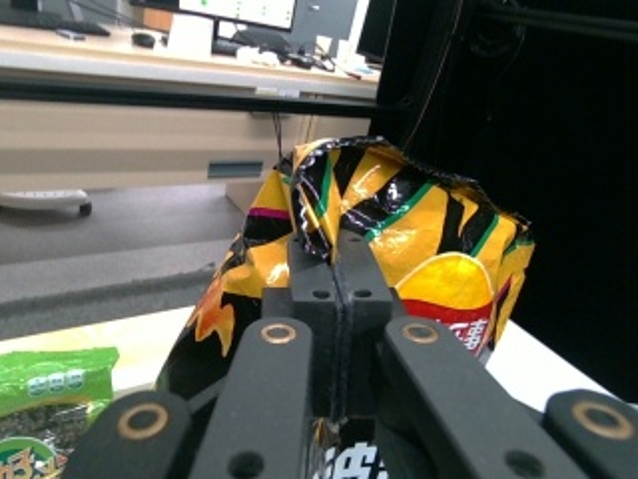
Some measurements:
1. Roughly how much farther back than the crinkled bag at 437,240 is the spot at 417,110?
4.3 ft
2. distance from the spot at 597,148 to the crinkled bag at 437,240?
4.5 ft
3. Compute the depth of the spot at 399,54 in camera coordinates.
4.5 ft
4. Need the camera-distance difference: the spot at 78,216 minus the spot at 599,438.
5.4 ft
5. I need to know if the spot at 569,160 is closer than 2 ft to the camera. Write 1 for yes and 0 for no.
0
6. Tell me the distance between the camera and the spot at 635,264.
4.0 ft
7. Range to the spot at 597,148?
4.1 ft
